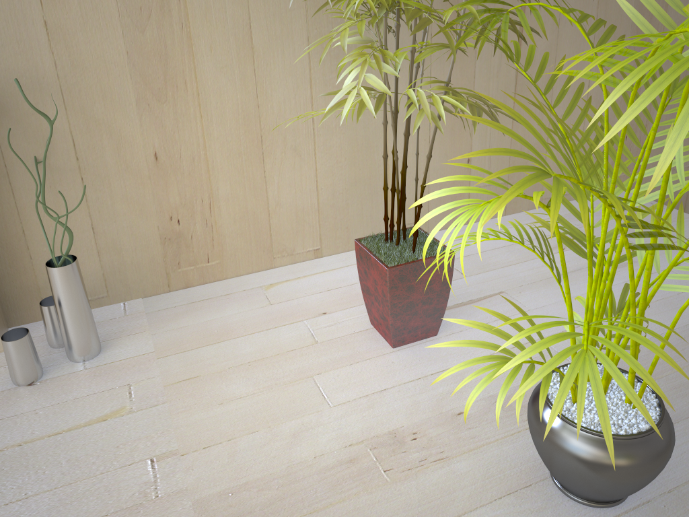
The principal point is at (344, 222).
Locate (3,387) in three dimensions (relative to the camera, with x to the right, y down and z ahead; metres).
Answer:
(-0.88, 0.42, 1.54)

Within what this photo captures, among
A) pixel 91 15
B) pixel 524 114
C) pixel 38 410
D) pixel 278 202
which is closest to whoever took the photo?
pixel 38 410

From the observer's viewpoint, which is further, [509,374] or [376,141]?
[376,141]

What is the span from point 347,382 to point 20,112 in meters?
1.13

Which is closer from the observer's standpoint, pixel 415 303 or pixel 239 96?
pixel 415 303

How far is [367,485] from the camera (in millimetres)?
1202

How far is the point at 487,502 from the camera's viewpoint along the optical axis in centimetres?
115

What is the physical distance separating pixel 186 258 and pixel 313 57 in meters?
0.77

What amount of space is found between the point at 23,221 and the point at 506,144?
5.57ft

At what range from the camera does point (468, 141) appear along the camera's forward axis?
7.35ft

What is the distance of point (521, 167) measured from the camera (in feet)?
2.28

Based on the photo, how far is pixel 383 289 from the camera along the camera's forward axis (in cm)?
154

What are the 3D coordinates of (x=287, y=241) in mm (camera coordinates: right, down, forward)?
(-199, 65, 2080)

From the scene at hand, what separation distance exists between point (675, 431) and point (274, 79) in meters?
1.42

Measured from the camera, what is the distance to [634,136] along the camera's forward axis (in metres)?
1.06

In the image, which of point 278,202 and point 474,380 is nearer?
point 474,380

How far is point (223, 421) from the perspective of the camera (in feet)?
4.55

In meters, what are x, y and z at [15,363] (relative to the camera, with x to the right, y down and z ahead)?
(-0.83, 0.36, 1.51)

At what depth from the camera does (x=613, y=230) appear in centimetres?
111

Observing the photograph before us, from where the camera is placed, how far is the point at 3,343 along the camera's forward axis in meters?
1.50

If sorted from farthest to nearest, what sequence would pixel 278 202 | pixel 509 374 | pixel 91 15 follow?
pixel 278 202 → pixel 91 15 → pixel 509 374

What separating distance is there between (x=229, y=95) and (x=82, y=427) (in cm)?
100

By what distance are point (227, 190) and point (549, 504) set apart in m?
1.27
